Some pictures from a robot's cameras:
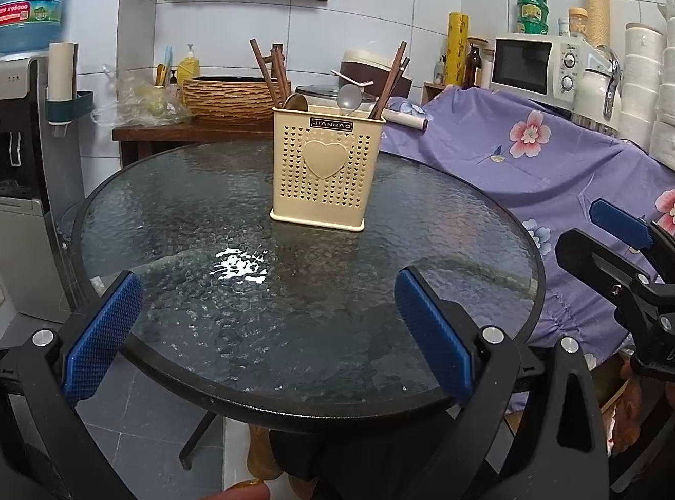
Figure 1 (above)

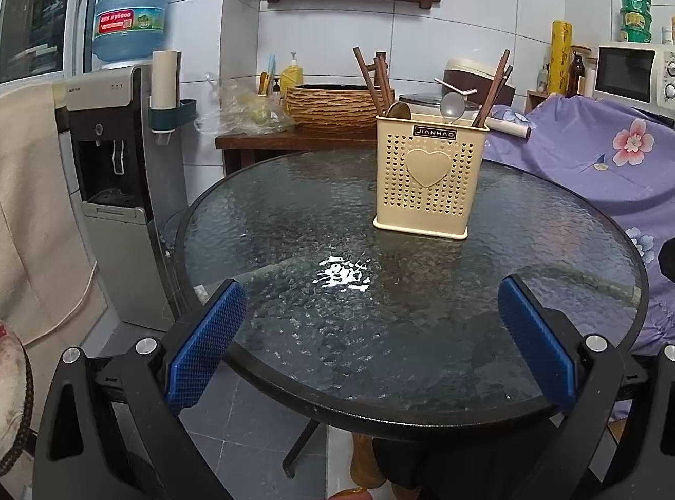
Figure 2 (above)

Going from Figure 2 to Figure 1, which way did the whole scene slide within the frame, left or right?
left

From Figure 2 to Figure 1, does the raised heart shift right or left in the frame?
left

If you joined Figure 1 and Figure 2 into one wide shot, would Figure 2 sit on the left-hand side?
yes

